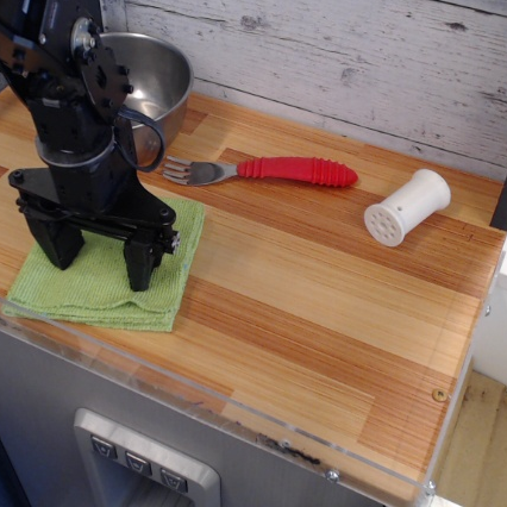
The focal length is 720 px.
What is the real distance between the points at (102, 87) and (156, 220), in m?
0.083
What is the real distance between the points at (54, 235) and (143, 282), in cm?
6.0
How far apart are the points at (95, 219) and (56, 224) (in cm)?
2.8
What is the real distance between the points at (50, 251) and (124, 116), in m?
0.103
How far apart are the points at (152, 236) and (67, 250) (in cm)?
7.5
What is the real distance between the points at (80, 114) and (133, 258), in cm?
10.0
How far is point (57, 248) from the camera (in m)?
0.438
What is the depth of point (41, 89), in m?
0.344
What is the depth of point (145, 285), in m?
0.430
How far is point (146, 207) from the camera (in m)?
0.399
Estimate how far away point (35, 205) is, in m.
0.421
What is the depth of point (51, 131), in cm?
35.6
